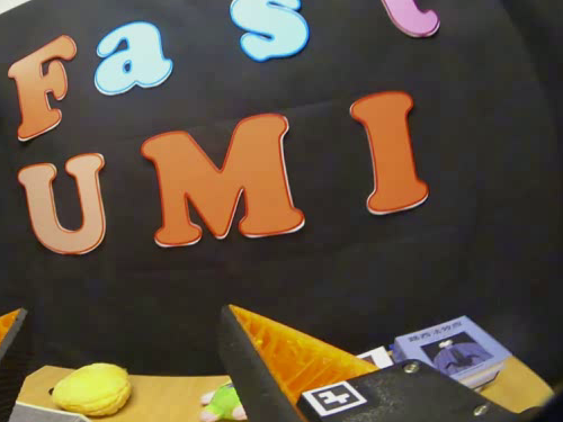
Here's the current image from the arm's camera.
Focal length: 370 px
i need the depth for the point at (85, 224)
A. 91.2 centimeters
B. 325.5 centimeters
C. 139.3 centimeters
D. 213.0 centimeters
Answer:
A
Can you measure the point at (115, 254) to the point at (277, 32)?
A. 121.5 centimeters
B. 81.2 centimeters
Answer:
B
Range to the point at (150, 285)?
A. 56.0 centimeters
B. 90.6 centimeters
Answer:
B
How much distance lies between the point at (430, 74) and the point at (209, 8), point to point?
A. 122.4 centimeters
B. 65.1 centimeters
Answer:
B
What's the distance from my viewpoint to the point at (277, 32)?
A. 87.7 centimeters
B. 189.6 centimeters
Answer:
A
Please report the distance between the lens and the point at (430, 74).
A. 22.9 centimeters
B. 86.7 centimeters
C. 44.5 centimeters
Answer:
B
